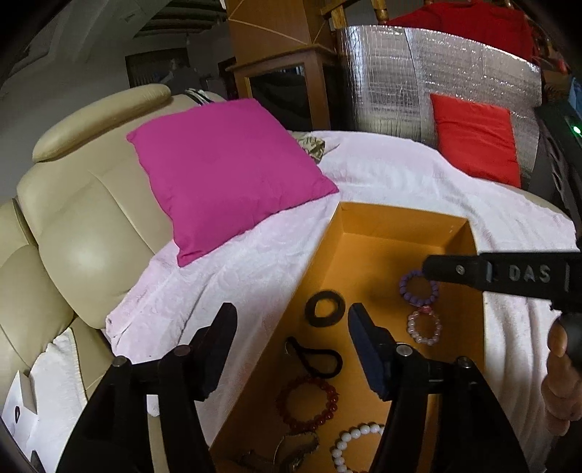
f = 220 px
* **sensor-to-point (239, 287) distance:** 32.8 cm.
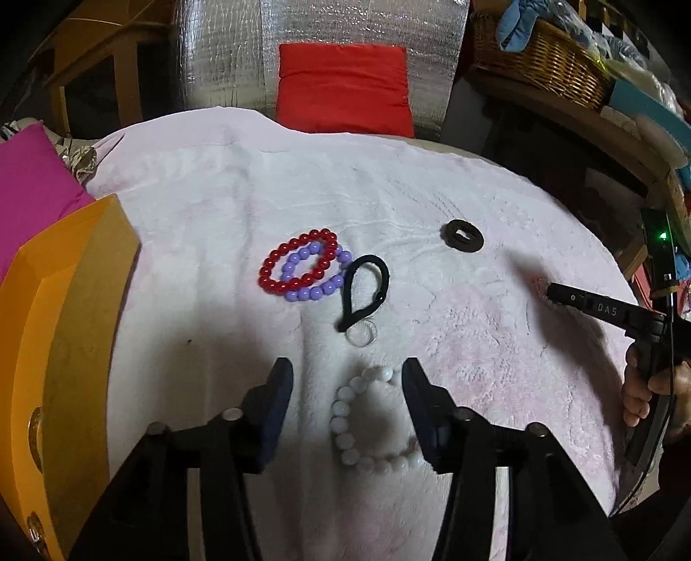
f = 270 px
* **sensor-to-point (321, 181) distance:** 31.3 cm.
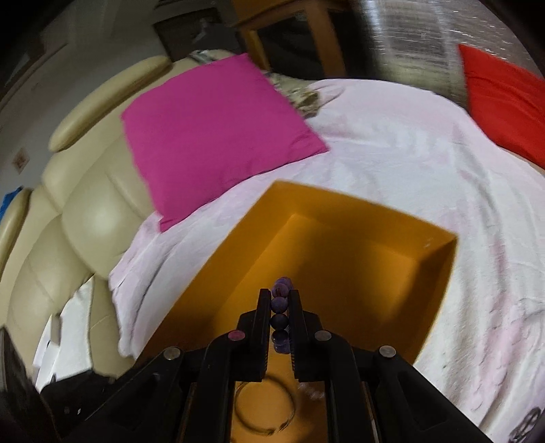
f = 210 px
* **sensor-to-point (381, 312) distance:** 16.4 cm.
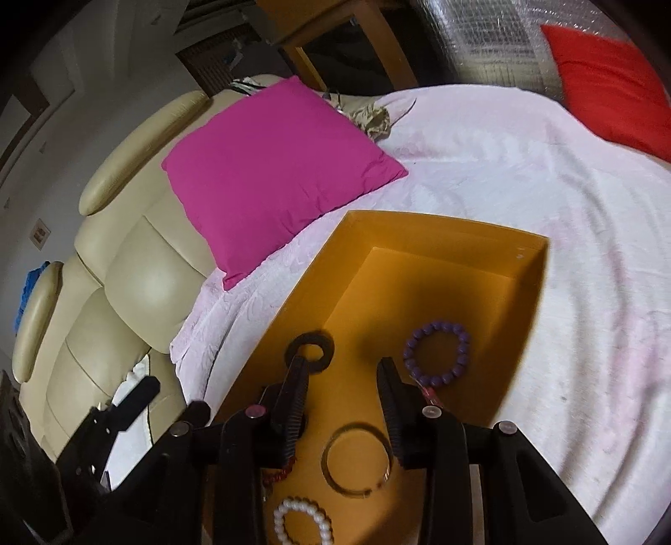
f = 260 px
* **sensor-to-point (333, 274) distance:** 27.1 cm.
